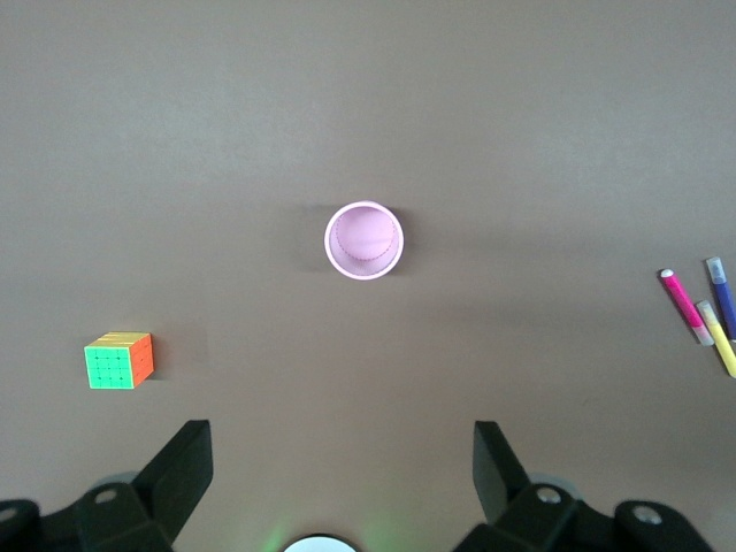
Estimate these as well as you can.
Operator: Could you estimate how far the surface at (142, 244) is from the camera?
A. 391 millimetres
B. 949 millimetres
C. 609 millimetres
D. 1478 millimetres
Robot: C.
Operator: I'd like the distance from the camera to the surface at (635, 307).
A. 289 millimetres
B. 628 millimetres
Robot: B.
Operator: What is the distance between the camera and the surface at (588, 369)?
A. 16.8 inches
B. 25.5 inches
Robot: B.
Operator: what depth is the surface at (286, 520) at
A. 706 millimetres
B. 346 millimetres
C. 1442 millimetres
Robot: A.
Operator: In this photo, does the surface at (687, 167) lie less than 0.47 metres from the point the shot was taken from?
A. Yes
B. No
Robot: B.
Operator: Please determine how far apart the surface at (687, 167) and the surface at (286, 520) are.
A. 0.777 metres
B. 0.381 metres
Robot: A.
